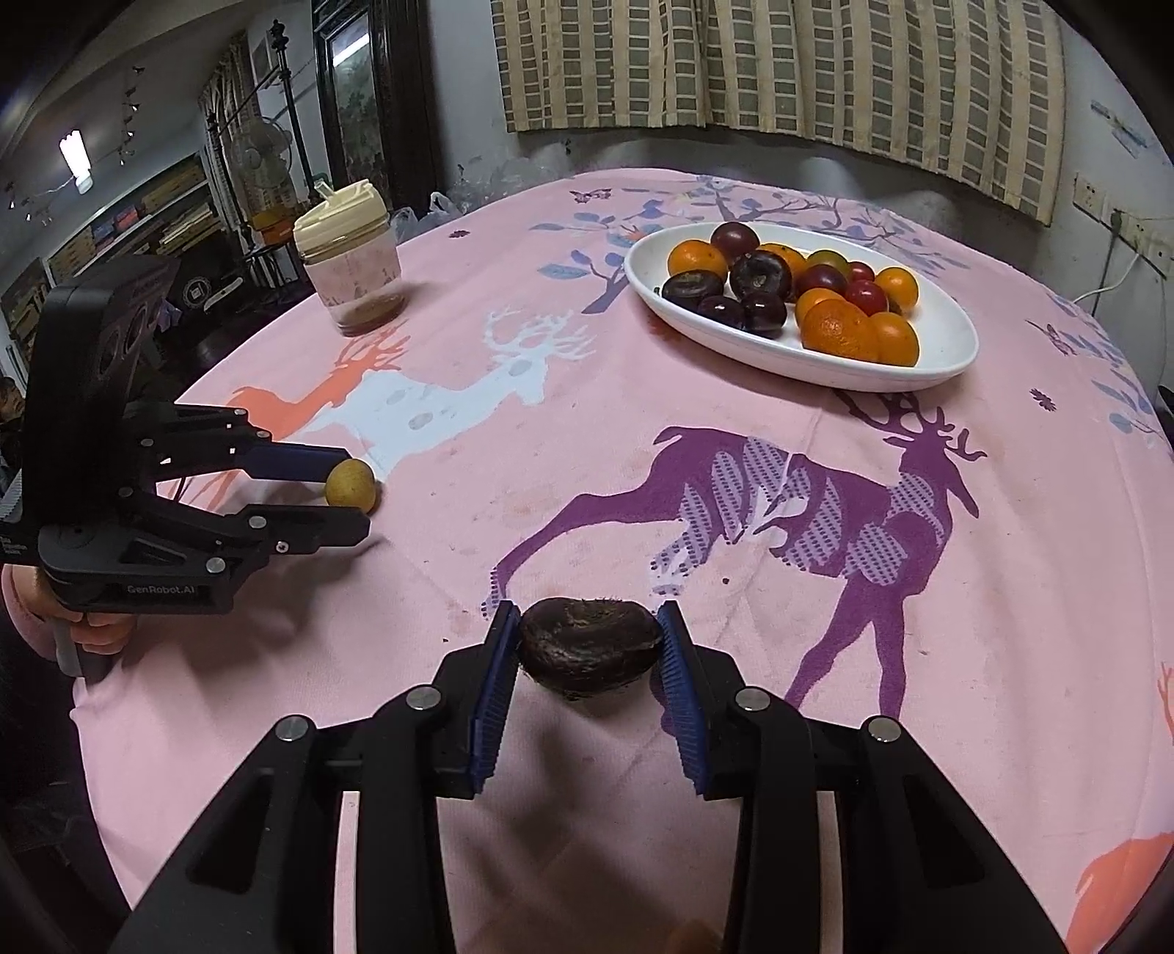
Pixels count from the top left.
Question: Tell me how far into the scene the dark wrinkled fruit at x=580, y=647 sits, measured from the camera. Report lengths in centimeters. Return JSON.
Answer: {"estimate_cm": 9.9}

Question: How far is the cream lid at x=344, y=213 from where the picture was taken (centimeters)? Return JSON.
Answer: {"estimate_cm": 25.3}

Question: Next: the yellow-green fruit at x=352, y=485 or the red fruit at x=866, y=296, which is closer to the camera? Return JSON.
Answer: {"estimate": "yellow-green fruit"}

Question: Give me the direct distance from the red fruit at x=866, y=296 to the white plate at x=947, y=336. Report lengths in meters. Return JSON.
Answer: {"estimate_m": 0.085}

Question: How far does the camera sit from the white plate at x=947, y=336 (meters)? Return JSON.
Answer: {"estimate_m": 0.226}

